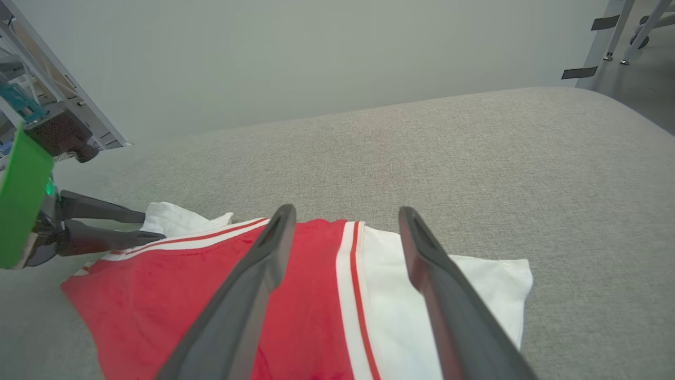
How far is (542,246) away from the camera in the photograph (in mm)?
185

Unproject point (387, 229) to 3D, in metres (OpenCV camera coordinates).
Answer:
(0.042, 0.034, 0.215)

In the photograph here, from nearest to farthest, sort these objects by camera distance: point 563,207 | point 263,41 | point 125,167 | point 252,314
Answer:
point 252,314, point 563,207, point 125,167, point 263,41

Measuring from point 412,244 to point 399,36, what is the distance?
0.526 m

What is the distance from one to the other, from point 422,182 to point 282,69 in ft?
1.478

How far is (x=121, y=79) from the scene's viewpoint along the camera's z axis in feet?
2.020

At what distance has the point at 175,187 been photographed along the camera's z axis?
31.4 centimetres

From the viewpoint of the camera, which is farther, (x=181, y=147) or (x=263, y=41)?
(x=263, y=41)

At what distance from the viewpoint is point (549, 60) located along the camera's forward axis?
0.507m

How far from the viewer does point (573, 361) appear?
137 millimetres

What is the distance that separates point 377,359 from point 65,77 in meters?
0.928

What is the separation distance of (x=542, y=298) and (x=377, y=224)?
120 millimetres

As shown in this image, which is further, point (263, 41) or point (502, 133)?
point (263, 41)

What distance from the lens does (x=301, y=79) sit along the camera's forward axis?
57.5cm

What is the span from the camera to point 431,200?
23.1 cm

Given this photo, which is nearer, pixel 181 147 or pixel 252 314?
pixel 252 314

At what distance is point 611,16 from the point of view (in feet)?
1.446

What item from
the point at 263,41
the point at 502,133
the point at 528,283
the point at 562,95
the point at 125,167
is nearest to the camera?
the point at 528,283

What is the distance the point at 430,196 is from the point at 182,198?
0.881ft

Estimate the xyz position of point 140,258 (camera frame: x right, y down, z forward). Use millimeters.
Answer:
(-166, 59, 215)

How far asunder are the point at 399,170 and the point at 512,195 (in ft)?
0.333

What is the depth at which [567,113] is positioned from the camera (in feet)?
0.995

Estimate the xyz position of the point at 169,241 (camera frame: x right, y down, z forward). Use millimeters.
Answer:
(-148, 47, 226)
